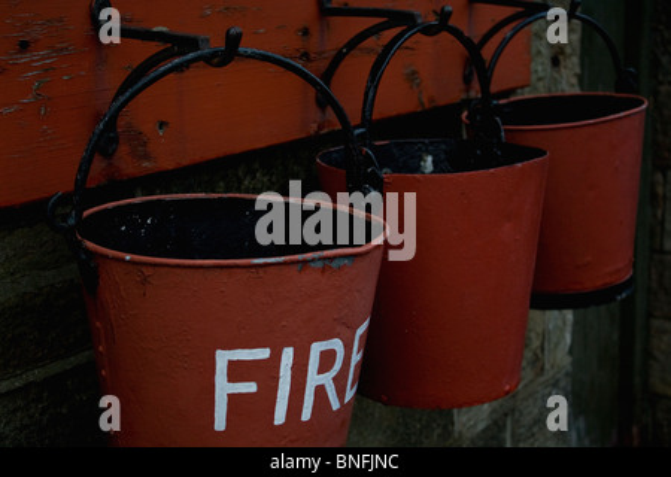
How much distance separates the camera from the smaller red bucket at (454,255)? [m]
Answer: 1.51 meters
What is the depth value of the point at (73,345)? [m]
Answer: 1.51 meters
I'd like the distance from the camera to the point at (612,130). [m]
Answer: 1.73 meters
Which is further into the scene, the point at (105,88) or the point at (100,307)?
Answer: the point at (105,88)
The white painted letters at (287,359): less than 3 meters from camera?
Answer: yes
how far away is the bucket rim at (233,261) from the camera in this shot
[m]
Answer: 1.20 meters
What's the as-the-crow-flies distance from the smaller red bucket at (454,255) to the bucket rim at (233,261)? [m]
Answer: 0.40 meters
